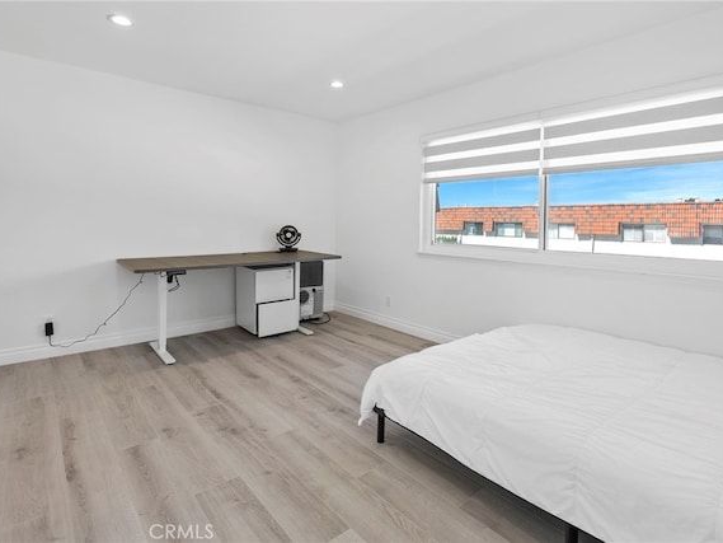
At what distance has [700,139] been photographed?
249 centimetres

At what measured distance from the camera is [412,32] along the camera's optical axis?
9.07 ft

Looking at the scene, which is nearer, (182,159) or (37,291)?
(37,291)

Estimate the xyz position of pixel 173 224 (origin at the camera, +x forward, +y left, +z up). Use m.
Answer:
(4.18, 1.88, 0.47)

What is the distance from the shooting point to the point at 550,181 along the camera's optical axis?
3.32 metres

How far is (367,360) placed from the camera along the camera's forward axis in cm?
360

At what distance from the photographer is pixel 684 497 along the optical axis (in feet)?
3.96

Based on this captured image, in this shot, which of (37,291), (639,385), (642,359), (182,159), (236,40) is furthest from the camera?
(182,159)

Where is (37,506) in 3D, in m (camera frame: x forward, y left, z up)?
(1.77, 1.37, -0.99)

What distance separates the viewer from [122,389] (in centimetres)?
296

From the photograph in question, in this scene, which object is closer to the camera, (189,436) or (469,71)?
(189,436)

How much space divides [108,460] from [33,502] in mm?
338

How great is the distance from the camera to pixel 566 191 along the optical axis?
10.6ft

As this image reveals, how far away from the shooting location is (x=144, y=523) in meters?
1.68

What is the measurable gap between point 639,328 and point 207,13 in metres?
3.47

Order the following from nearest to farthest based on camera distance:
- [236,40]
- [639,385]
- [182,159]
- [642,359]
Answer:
[639,385] < [642,359] < [236,40] < [182,159]

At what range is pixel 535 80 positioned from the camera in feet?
10.6

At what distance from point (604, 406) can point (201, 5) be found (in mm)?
3028

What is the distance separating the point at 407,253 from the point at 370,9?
8.00 feet

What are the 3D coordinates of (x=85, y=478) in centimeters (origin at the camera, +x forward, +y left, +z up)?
(196, 129, -97)

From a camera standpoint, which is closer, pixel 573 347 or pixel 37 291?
pixel 573 347

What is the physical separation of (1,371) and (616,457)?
13.5 ft

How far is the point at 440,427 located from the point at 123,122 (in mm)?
3791
